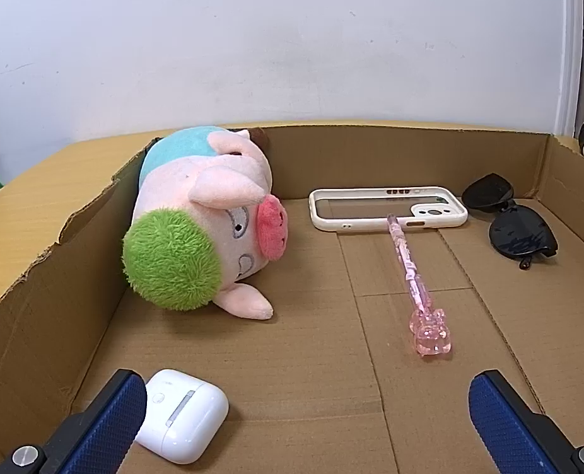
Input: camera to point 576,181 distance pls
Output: About 13.3 inches.
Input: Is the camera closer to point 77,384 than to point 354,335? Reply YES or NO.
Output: YES.
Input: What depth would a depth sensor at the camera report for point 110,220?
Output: About 9.5 inches.
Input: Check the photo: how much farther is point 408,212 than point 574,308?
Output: About 5.3 inches.
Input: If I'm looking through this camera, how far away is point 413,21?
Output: About 30.5 inches.
